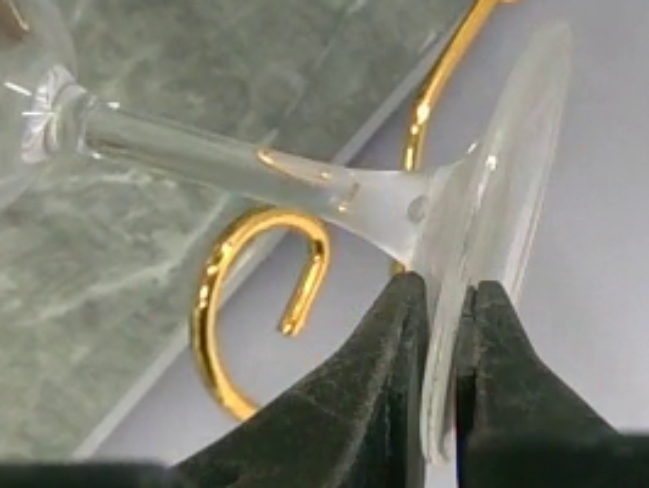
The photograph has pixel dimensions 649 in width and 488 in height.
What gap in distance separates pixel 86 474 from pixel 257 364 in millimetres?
515

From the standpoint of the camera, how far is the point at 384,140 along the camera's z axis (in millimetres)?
606

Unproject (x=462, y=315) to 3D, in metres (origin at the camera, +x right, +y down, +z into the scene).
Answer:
(0.019, 0.010, 0.128)

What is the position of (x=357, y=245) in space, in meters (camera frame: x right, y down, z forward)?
(0.021, 0.000, 0.573)

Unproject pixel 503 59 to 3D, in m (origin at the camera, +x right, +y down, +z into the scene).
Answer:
(0.118, -0.122, 0.619)

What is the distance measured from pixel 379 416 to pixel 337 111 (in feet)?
1.577

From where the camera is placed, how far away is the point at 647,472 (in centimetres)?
3.3

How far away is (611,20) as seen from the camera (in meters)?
0.601

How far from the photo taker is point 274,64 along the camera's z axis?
52.5cm

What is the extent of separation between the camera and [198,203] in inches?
20.54

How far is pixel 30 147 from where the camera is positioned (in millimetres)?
179

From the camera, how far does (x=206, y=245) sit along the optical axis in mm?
532

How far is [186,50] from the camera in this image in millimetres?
489

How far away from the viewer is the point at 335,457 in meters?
0.085
